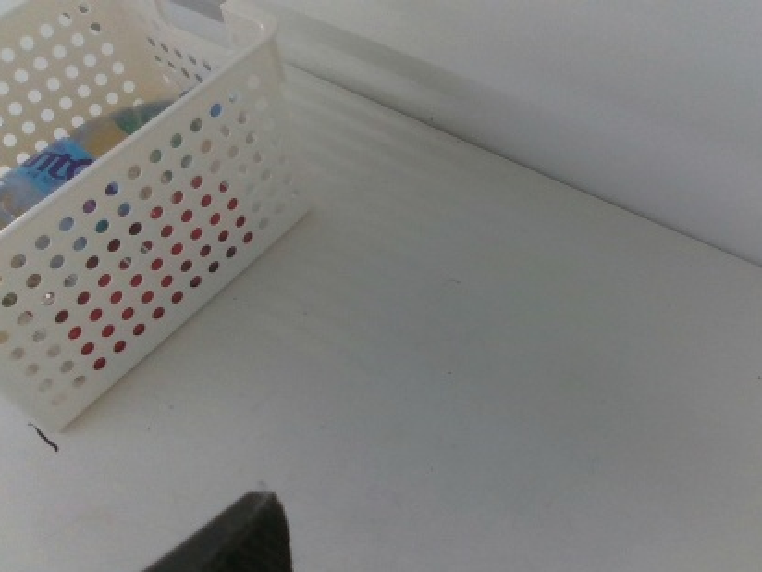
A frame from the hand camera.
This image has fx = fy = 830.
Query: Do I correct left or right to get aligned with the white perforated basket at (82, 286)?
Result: Left, judging by the image.
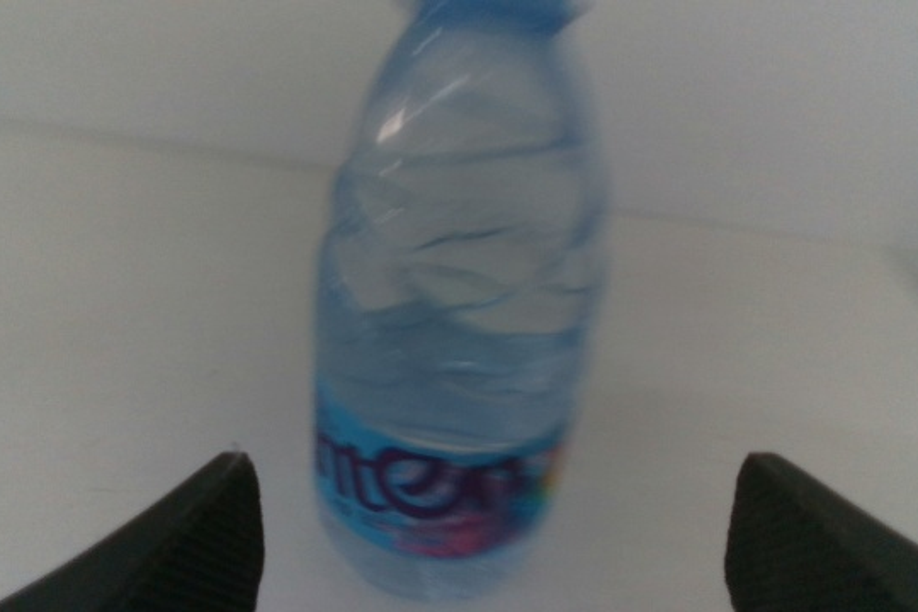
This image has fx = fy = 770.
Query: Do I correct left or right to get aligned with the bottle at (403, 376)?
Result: Left, judging by the image.
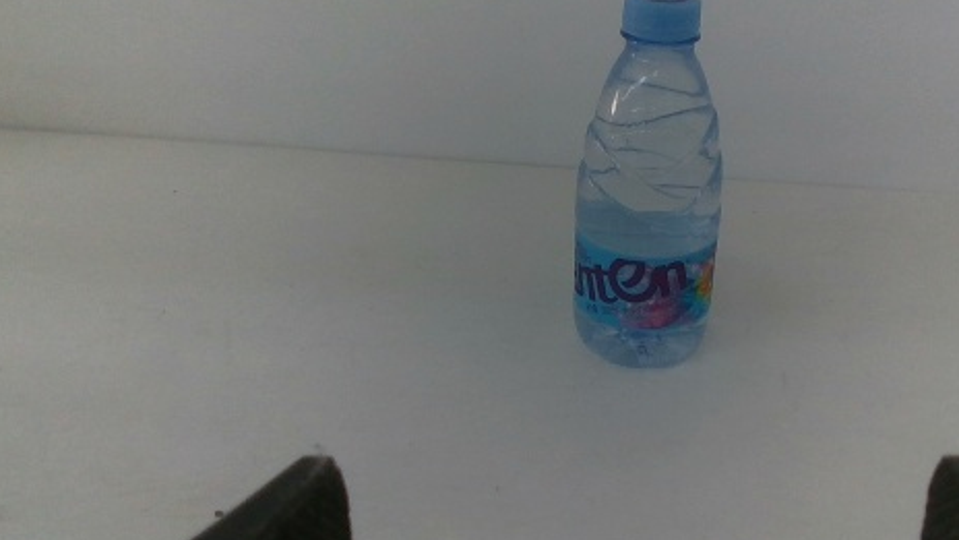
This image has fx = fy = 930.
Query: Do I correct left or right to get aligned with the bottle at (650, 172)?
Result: Right, judging by the image.
